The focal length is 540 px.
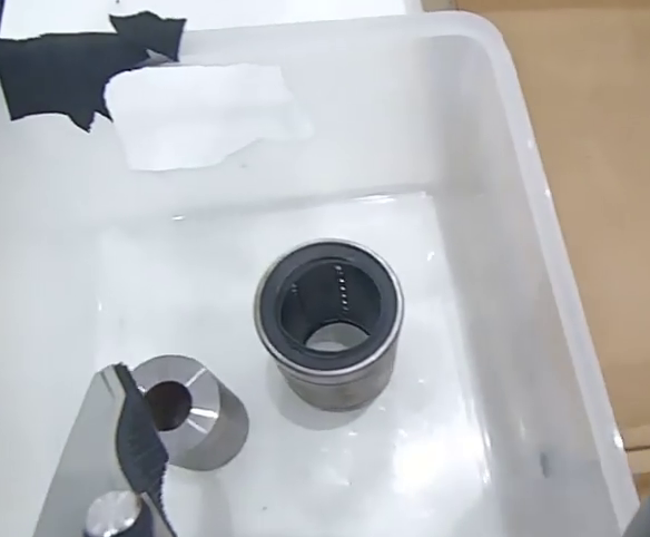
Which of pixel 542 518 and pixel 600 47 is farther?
pixel 600 47

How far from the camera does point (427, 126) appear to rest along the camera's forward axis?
24.5 cm

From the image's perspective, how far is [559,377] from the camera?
15.5cm

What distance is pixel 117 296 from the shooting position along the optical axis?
0.899 ft

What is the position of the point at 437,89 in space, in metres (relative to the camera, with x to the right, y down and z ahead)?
(0.045, -0.074, 0.224)

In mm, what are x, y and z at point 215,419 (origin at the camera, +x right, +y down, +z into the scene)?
(-40, 53, 193)

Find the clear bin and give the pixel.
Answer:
(548, 253)

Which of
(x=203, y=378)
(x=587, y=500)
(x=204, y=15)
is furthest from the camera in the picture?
(x=204, y=15)

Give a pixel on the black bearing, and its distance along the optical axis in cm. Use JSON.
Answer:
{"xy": [333, 316], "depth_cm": 23.3}

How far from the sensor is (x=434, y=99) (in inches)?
9.04

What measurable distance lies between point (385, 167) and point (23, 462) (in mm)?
205

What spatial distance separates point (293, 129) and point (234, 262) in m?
0.074

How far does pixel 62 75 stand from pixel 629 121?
279 mm

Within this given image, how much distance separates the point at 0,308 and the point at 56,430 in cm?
6.8

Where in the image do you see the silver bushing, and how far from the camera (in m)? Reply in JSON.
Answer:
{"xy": [191, 427], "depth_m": 0.192}

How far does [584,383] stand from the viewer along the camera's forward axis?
0.461 feet

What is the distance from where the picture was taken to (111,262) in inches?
11.11

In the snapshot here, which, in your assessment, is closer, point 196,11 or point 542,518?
point 542,518

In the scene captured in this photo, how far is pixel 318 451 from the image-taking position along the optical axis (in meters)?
0.234

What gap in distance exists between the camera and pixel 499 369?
0.731 feet
